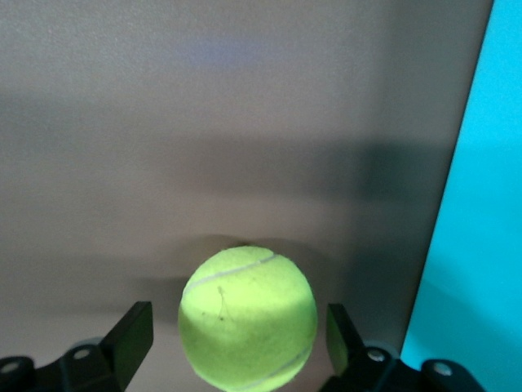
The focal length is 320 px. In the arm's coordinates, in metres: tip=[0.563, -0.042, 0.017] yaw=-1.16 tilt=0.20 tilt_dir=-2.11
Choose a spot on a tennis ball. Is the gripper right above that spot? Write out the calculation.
Tennis ball: at (247, 314)
Spot straight below the gripper: (242, 312)
Offset right in the picture ≈ 0.001 m
Offset up in the picture ≈ 0.020 m
Picture right, in the arm's axes = (cos(yaw), sin(yaw)) = (cos(-1.16), sin(-1.16)) = (0.399, -0.917)
Picture up, in the arm's axes = (-sin(yaw), cos(yaw)) = (0.917, 0.399)
Move = offset right × picture right + offset up × picture up = 0.001 × (0.399, -0.917) + 0.020 × (0.917, 0.399) = (0.019, 0.007) m
Goal = tip + move = (0.563, -0.042) + (0.019, 0.007) = (0.582, -0.035) m
Distance to move = √(0.019² + 0.007²) = 0.02025 m
Lined up (within 0.02 m)? 0.02025 ≥ 0.02, so no
